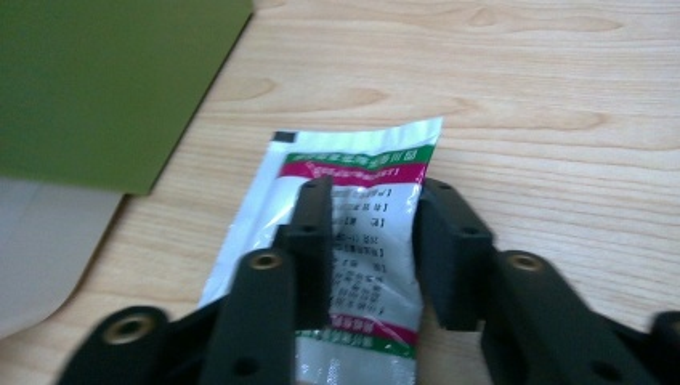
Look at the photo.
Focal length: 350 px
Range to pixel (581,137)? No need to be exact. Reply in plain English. The camera is separated from pixel (581,137) by 13 cm.
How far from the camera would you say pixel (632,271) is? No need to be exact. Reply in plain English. Looking through the camera, pixel (632,271) is about 10 cm away.
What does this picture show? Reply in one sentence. A black gripper is positioned around a silvery-white packet with green and magenta stripes on a light wooden surface, with a green object and a pale object at the left.
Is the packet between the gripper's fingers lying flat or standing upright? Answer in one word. Flat
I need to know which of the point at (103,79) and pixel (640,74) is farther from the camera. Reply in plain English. Between the point at (103,79) and pixel (640,74), the more distant from the lens is pixel (640,74).
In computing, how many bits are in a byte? Eight bits
